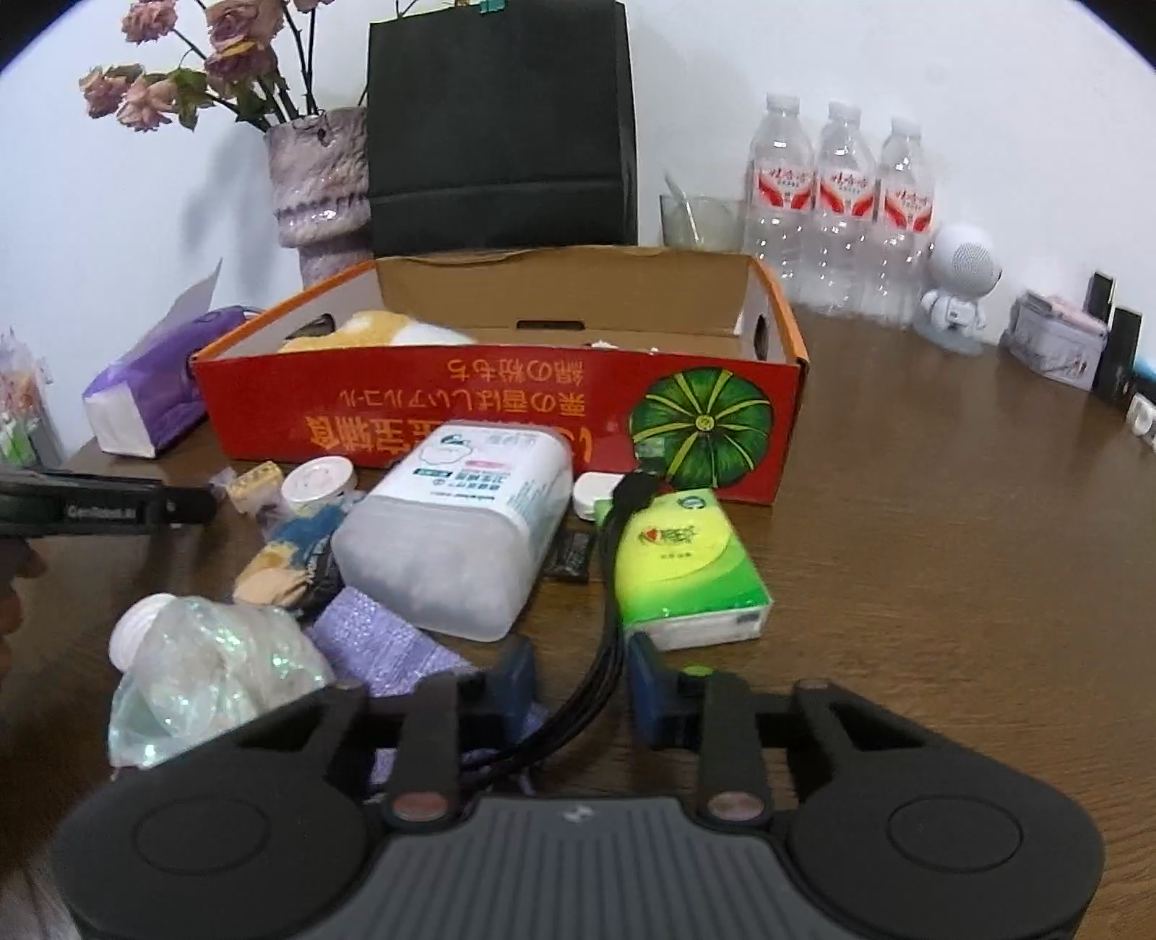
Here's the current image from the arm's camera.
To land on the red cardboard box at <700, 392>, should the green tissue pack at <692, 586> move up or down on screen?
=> up
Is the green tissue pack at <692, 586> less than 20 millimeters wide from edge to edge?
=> no
